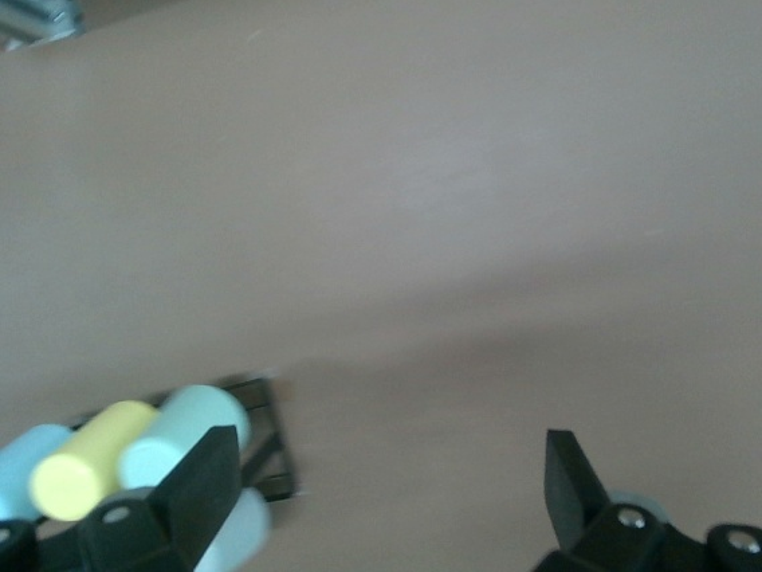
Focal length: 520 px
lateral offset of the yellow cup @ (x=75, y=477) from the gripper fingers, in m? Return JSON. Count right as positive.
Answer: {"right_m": -0.271}
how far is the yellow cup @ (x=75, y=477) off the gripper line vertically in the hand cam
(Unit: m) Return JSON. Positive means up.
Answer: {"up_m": -0.147}
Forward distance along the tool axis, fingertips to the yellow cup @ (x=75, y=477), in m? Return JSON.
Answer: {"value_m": 0.232}
